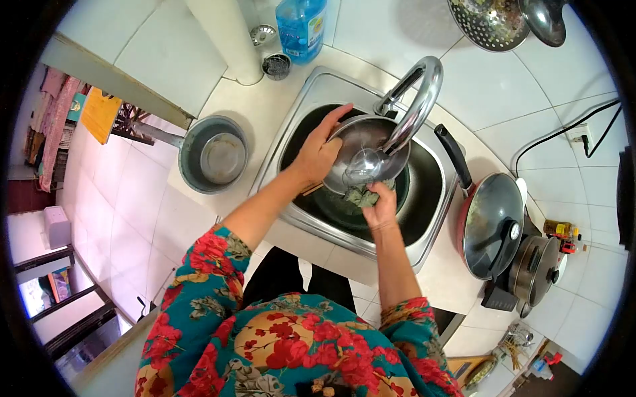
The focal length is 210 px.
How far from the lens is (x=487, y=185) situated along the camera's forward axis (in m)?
0.46

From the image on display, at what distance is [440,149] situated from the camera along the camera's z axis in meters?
0.48

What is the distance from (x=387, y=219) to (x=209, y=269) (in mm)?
319

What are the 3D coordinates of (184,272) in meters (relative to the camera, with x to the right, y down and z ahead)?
(-0.175, 0.096, 0.215)

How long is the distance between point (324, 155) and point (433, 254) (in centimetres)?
43.1

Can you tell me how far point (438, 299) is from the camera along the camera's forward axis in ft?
1.65

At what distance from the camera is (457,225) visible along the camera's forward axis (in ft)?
1.49

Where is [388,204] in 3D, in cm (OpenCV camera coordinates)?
(13.1, 1.1, 36.9)

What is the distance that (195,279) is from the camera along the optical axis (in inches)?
8.22

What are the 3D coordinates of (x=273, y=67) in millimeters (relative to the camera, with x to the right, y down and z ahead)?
(-106, -308, 405)

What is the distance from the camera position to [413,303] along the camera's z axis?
0.968ft

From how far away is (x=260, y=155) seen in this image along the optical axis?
465 millimetres

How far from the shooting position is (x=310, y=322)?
0.761ft

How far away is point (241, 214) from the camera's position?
0.27 m
